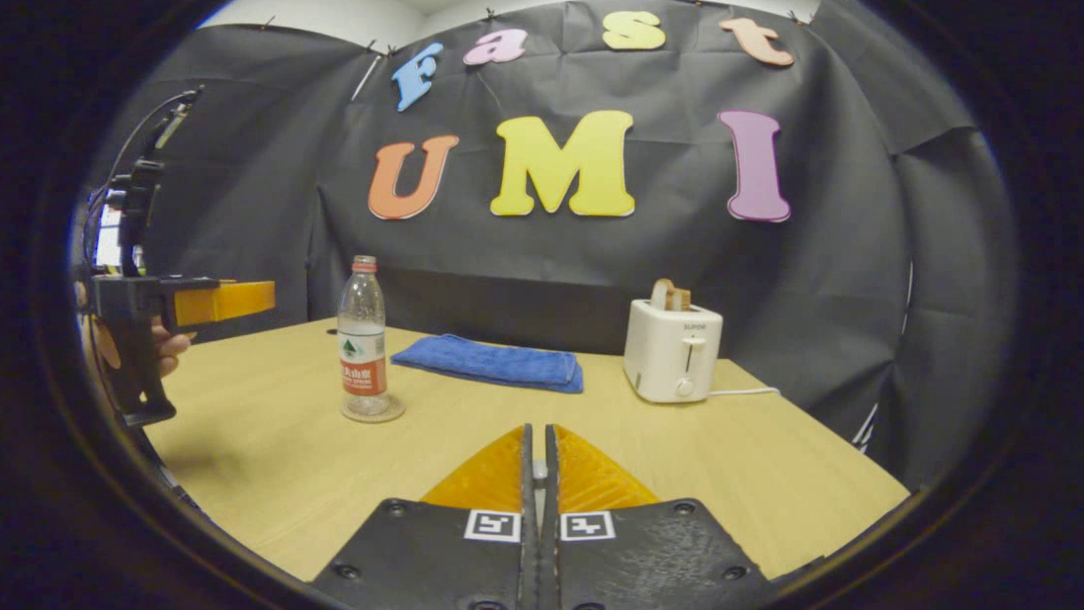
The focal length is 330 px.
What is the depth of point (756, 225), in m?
0.562
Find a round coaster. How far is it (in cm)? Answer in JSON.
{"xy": [393, 410], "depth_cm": 39.3}
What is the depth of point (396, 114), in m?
0.829
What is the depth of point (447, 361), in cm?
58.0
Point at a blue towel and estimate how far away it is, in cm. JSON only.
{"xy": [446, 354], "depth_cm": 60.6}
